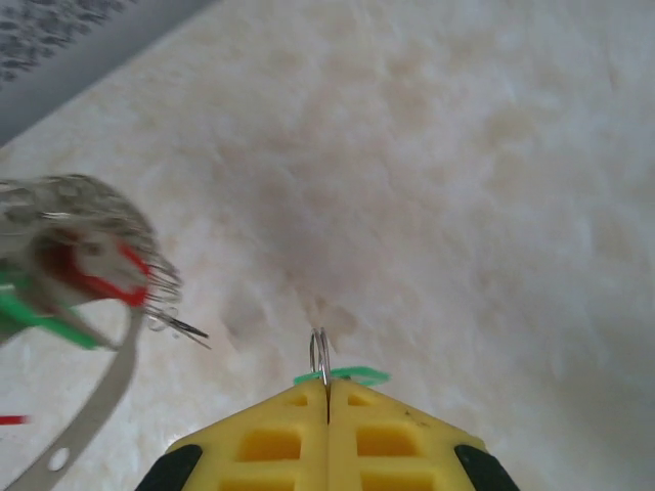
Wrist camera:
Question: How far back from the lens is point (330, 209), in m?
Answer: 0.342 metres

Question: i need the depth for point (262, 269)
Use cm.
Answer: 32.9 centimetres

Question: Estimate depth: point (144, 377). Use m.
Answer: 0.306 metres

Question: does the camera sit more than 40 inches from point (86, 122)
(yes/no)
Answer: no

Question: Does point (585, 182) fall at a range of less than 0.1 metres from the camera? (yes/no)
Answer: no

